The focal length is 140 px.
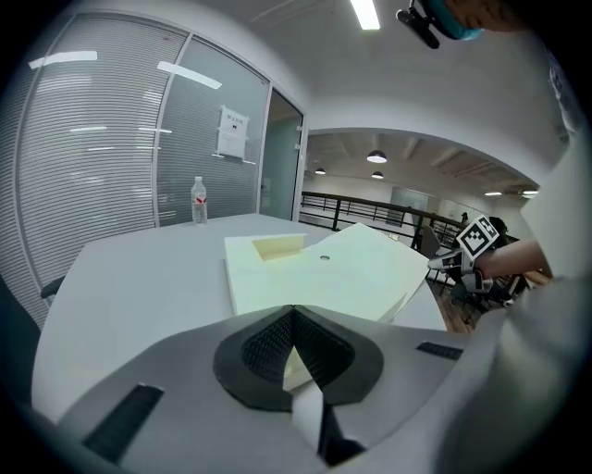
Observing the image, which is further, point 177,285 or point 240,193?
point 240,193

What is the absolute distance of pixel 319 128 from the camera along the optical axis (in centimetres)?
199.8

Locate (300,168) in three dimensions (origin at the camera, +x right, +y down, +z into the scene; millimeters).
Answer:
(114, -1194, 2247)

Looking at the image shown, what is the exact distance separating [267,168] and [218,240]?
1.715m

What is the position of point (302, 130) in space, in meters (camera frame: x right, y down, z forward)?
(0.160, -1.826, 2.022)

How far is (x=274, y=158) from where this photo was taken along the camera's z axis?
188.6 centimetres

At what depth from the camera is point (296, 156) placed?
2.204 metres

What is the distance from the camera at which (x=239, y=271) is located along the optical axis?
0.200 m

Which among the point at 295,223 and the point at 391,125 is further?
the point at 391,125

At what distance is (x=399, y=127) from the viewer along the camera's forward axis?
4.540 feet

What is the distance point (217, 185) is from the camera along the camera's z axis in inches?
46.22

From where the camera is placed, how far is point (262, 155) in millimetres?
1498

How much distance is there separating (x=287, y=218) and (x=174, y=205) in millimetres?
1831

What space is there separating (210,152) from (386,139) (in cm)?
441.9

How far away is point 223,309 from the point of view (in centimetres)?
18.9

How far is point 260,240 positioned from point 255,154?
4.886ft

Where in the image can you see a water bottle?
(198,201)

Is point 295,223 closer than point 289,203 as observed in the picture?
Yes
